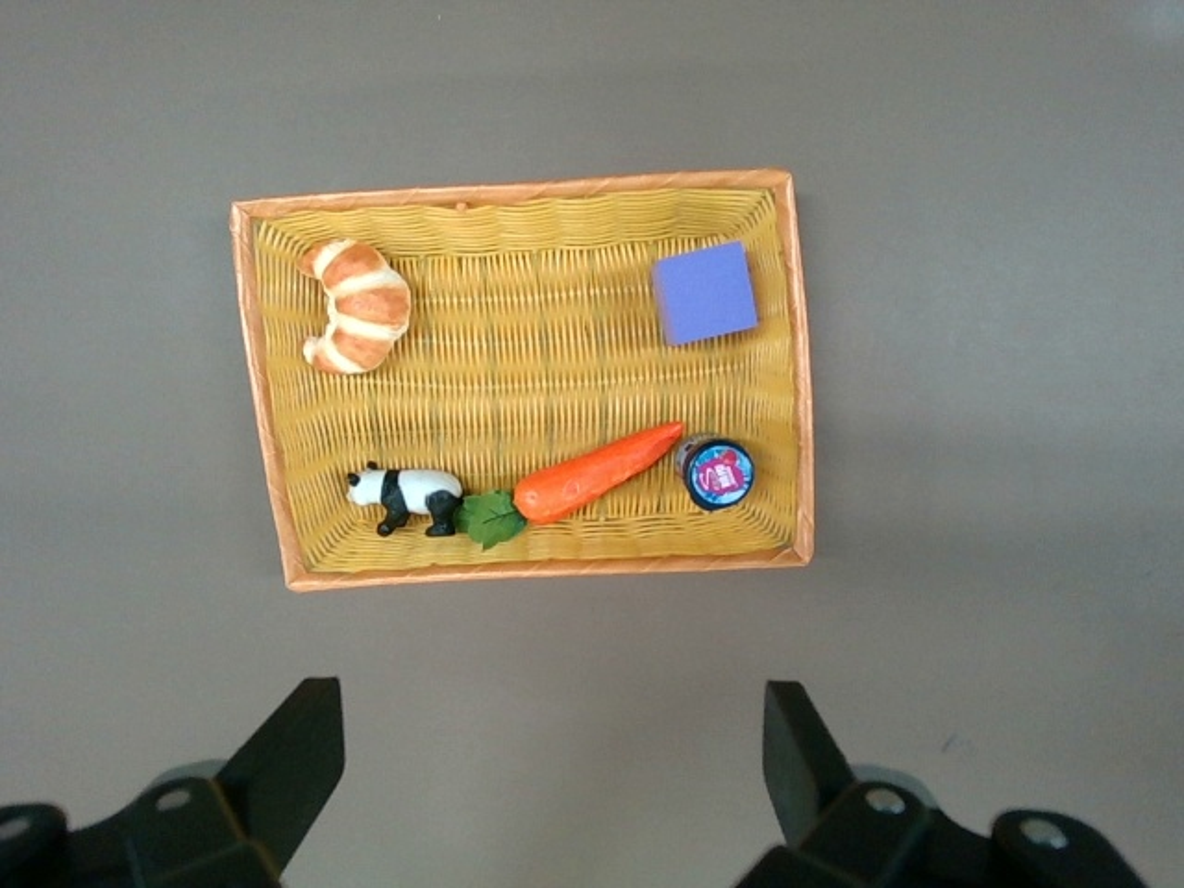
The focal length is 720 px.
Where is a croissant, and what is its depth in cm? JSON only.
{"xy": [367, 295], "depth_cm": 51.4}
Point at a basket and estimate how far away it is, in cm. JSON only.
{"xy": [531, 359], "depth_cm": 56.7}
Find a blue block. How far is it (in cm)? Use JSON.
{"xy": [705, 285], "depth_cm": 49.8}
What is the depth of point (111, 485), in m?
0.584
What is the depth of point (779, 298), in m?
0.511
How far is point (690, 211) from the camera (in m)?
0.522
